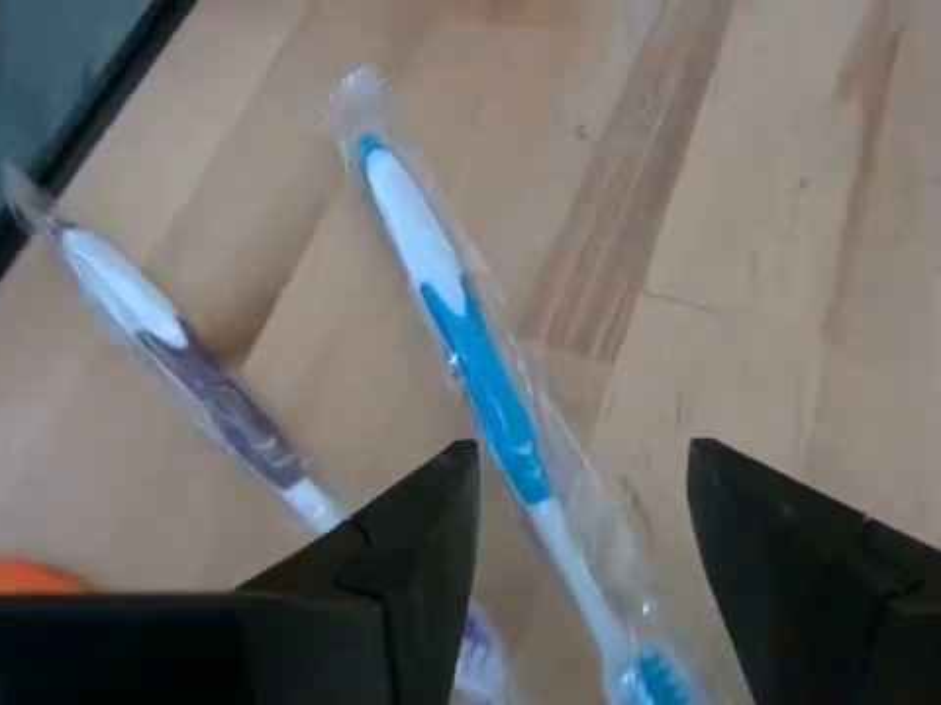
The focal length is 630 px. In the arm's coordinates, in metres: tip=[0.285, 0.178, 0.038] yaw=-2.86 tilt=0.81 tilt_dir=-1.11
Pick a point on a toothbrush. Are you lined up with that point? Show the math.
Toothbrush: at (642, 672)
Spot straight below the gripper: (597, 505)
Gap right in the image ≈ 0.007 m
Gap up in the image ≈ -0.034 m
Image right, in the arm's axes = (cos(yaw), sin(yaw)) = (cos(-2.86), sin(-2.86)) = (-0.961, -0.278)
Image up, in the arm's axes = (-sin(yaw), cos(yaw)) = (0.278, -0.961)
Move = gap right × image right + gap up × image up = 0.007 × (-0.961, -0.278) + (-0.034) × (0.278, -0.961) = (-0.016, 0.031) m
New position = tip + move = (0.285, 0.178) + (-0.016, 0.031) = (0.269, 0.209) m
Length of the move = √((-0.016)² + 0.031²) = 0.035 m
Lined up (within 0.02 m)? 0.035 ≥ 0.02, so no
